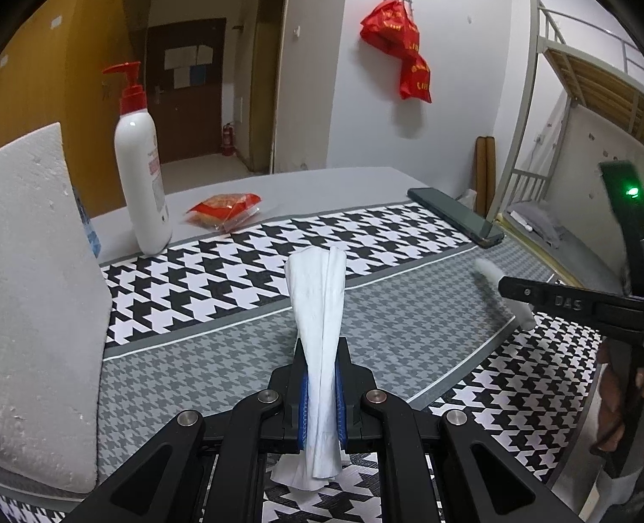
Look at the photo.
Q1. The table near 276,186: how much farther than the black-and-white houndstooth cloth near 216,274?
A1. 0.169 metres

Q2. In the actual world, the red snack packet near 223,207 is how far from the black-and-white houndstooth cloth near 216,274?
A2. 0.093 metres

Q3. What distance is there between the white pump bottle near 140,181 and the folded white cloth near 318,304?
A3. 0.199 metres

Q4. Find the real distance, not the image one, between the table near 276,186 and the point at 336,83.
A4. 0.987 metres

